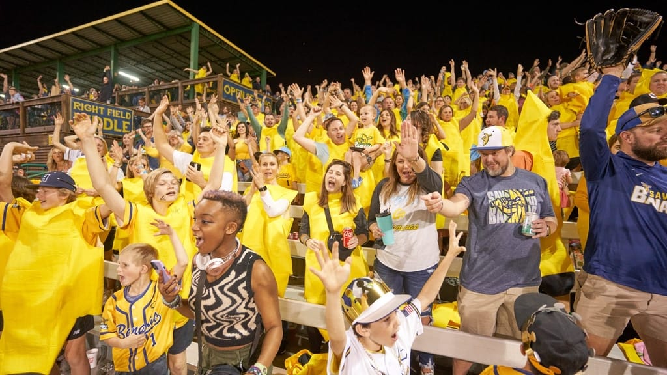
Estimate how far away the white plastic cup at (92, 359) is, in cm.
309.2
